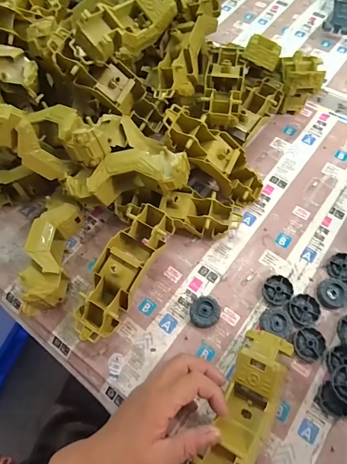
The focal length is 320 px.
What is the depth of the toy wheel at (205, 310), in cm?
40.8
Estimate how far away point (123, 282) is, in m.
0.374
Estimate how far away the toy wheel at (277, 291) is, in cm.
41.5
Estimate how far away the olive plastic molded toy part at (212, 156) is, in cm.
44.6
